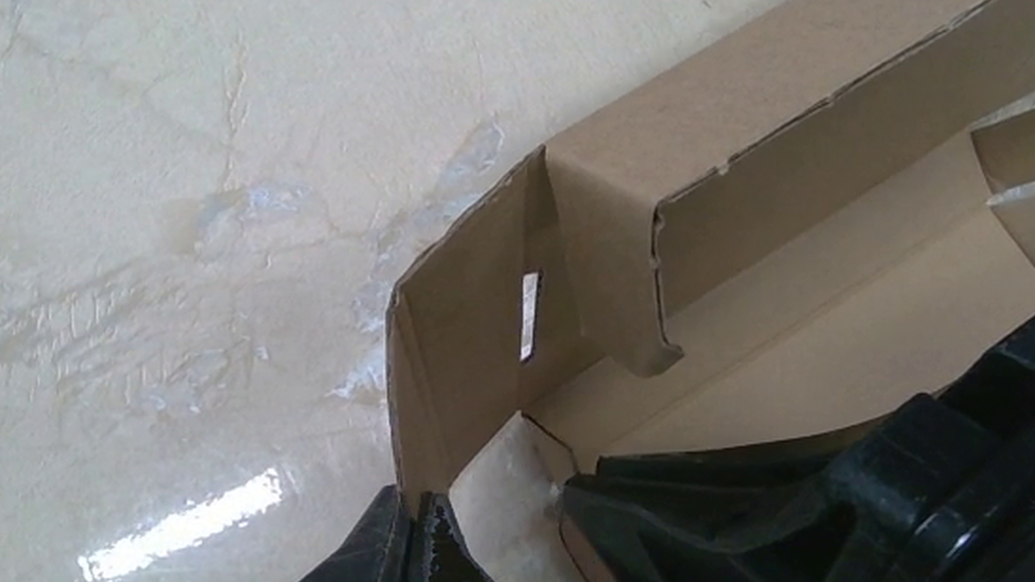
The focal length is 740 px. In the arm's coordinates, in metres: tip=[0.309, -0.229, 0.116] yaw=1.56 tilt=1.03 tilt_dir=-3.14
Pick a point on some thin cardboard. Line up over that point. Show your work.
Thin cardboard: pixel (777, 242)
Spot straight below the gripper: (432, 514)
Offset right in the image: about 0.116 m
Offset up in the image: about 0.091 m
Image right, in the arm's axes = (cos(yaw), sin(yaw)) = (cos(1.56), sin(1.56)) = (0.011, 1.000)
Image up, in the arm's axes = (-sin(yaw), cos(yaw)) = (-1.000, 0.011)
Move = offset right * image right + offset up * image up = 0.116 * (0.011, 1.000) + 0.091 * (-1.000, 0.011) = (-0.090, 0.117) m
Goal = tip + move = (0.309, -0.229) + (-0.090, 0.117) = (0.219, -0.112) m
Distance to move = sqrt((-0.090)^2 + 0.117^2) = 0.148 m
Already lined up (within 0.02 m)? 0.148 >= 0.02, so no
